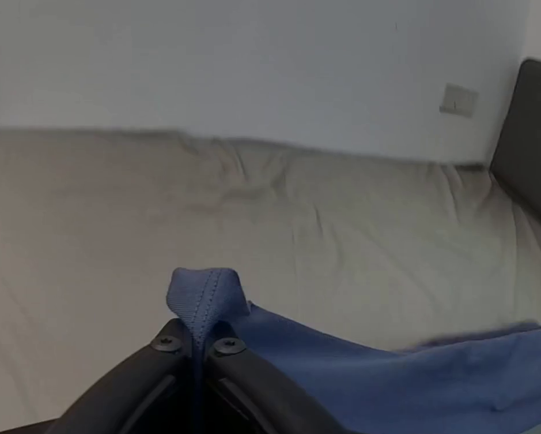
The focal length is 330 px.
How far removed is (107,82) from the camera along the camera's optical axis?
2.855ft

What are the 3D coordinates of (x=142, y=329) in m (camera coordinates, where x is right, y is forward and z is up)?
(-0.179, 0.435, -0.168)

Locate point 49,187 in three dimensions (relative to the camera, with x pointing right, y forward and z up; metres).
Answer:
(-0.519, 0.653, 0.060)

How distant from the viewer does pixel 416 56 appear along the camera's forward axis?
953mm

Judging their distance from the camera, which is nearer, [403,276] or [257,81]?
[403,276]

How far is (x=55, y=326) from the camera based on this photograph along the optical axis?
0.393 m

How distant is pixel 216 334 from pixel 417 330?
1.731ft

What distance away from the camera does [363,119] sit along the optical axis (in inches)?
41.88

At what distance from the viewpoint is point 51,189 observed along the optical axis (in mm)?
651

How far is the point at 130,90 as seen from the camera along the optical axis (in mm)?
899

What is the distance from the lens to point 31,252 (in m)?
0.489

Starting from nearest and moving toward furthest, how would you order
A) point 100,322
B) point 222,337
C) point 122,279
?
point 222,337 < point 100,322 < point 122,279

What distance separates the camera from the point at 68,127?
3.047ft

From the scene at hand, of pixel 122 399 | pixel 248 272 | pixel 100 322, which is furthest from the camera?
pixel 248 272

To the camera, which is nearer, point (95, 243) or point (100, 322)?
point (100, 322)

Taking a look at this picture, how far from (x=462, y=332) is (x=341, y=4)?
89.3 cm

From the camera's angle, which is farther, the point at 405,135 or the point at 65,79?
the point at 405,135

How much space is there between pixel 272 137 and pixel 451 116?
0.694 metres

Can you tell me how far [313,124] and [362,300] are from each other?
2.170 feet

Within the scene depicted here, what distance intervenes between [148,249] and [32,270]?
21.6 cm

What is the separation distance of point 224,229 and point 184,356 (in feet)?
1.899

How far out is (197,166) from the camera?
33.46 inches

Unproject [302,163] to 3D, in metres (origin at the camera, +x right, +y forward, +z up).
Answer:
(0.096, 0.969, 0.156)
